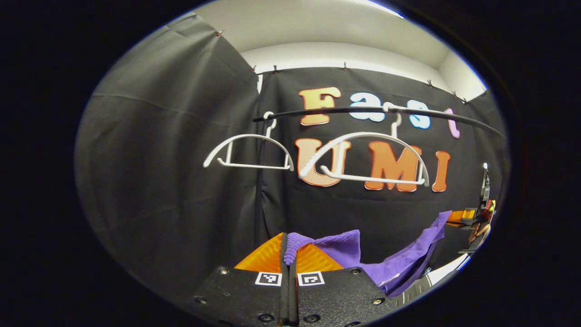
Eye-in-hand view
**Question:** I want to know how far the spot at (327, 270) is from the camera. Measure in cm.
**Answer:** 7 cm

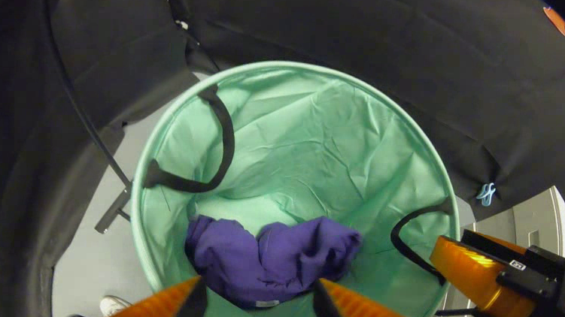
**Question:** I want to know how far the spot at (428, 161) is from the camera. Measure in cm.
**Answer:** 30 cm

